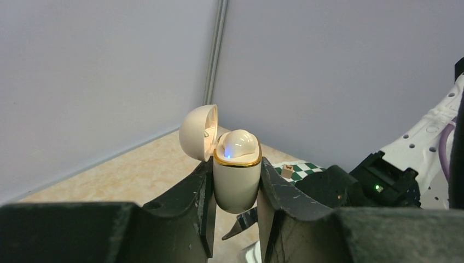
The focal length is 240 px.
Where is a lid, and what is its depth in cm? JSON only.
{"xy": [198, 133], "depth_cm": 11.6}
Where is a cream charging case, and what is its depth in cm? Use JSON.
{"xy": [235, 189], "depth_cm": 10.3}
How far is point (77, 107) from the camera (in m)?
0.55
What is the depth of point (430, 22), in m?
0.64
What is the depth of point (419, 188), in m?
0.30
